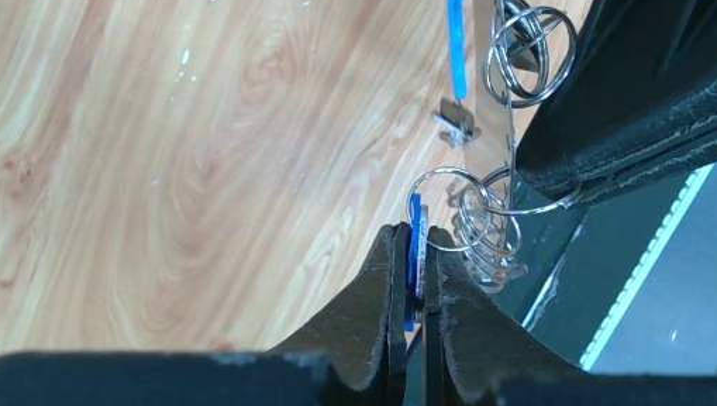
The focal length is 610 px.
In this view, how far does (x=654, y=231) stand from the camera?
0.412 m

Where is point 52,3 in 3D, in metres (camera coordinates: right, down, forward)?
(-0.174, -0.114, 0.359)

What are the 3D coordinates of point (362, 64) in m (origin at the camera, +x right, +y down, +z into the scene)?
(0.003, -0.086, 0.375)

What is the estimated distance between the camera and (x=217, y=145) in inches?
15.25

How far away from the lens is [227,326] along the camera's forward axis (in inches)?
16.73

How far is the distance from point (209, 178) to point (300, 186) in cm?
5.7

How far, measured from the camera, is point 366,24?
1.206 ft

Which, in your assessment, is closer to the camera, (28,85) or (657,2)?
(657,2)

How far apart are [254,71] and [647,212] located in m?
0.279

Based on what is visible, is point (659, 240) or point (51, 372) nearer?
point (51, 372)

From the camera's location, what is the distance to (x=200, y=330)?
42.5cm

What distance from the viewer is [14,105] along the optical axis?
0.376m

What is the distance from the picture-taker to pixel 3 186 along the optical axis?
39.1 cm

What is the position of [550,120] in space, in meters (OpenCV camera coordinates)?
(0.042, -0.018, 0.130)

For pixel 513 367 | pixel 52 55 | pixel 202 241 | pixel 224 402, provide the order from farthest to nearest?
pixel 202 241 → pixel 52 55 → pixel 513 367 → pixel 224 402

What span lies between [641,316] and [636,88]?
369mm

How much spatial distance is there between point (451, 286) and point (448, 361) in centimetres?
3.0

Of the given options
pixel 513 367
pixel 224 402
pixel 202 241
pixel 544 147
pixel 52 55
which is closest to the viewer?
pixel 224 402

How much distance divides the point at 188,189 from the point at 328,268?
104 mm

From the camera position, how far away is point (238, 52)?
1.216 feet

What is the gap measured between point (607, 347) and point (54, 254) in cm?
38.3

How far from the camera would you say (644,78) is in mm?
114

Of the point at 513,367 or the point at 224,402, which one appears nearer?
the point at 224,402
